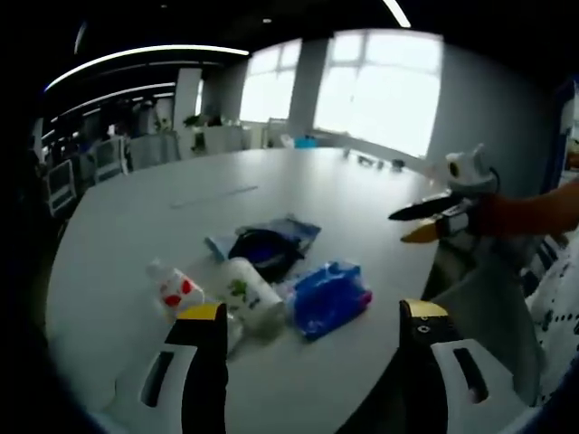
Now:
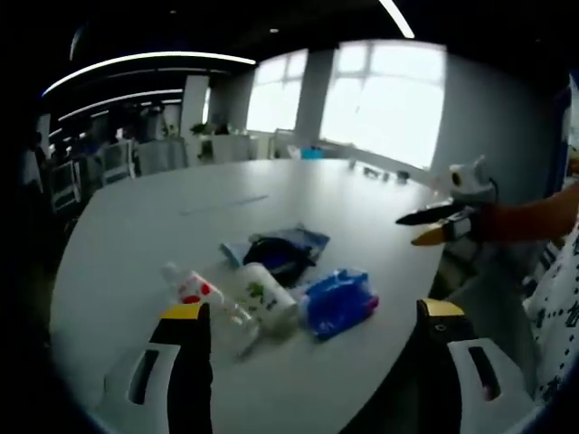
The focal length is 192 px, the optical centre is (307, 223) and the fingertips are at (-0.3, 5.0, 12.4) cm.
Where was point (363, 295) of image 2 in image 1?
[355, 289]
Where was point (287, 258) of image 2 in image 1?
[276, 250]
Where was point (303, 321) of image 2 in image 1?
[290, 319]
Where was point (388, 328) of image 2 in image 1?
[382, 325]
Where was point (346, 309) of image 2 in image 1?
[338, 305]
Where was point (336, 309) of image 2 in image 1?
[326, 305]
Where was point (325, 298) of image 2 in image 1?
[313, 295]
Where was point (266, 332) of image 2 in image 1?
[249, 332]
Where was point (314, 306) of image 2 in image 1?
[301, 304]
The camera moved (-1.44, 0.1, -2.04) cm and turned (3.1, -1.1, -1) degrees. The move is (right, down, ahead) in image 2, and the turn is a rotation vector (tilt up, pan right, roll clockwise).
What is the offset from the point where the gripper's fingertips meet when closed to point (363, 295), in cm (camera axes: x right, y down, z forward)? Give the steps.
Match in image 1: (355, 289)
Lens distortion: small
Without the rotation = (355, 289) rotated by (-3.1, 1.1, 1) degrees = (359, 302)
Parallax in y = 302 - 295 = 7 px, too small to triangulate
Depth: about 29.2 cm
Right of the camera: about 9.2 cm
Down from the camera: about 11.9 cm
From the fingertips = (right, down, depth) - fingertips = (9.2, 11.9, 29.2) - (-0.3, 5.0, 12.4) = (9.5, 6.9, 16.8) cm
Is that point where the fingertips would close? no
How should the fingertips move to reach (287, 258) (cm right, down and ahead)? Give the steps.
Match in image 1: (276, 250)
Lens distortion: small
Without the rotation = (276, 250) rotated by (-3.1, 1.1, 1) degrees = (279, 260)
Parallax in x = 279 - 287 = -8 px, too small to triangulate
Depth: about 36.4 cm
Right of the camera = (x - centre x) * depth / focal length = (287 - 307) * 36.4 / 192 = -3.8 cm
Down from the camera = (y - centre y) * depth / focal length = (258 - 223) * 36.4 / 192 = 6.6 cm
From the fingertips = (right, down, depth) - fingertips = (-3.8, 6.6, 36.4) - (-0.3, 5.0, 12.4) = (-3.5, 1.6, 24.0) cm
Is that point where the fingertips would close? no
